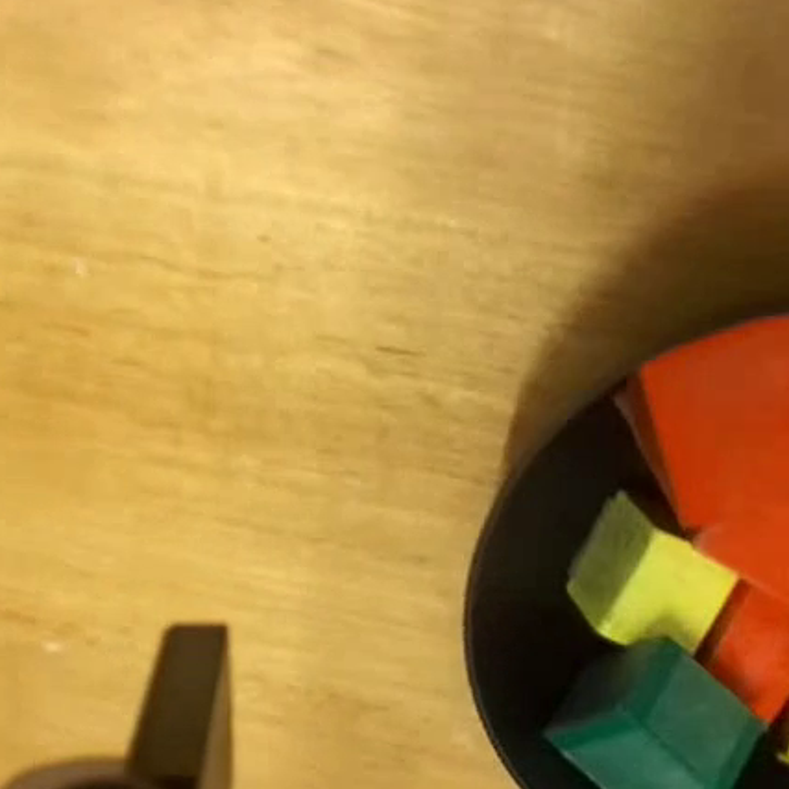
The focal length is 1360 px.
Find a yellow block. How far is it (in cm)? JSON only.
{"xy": [651, 586], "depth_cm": 35.9}
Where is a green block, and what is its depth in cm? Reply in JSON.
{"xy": [651, 730], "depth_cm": 34.3}
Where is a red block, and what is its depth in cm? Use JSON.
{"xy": [741, 444], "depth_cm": 32.5}
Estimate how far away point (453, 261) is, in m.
0.366
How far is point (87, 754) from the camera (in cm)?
46.3
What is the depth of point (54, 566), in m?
0.431
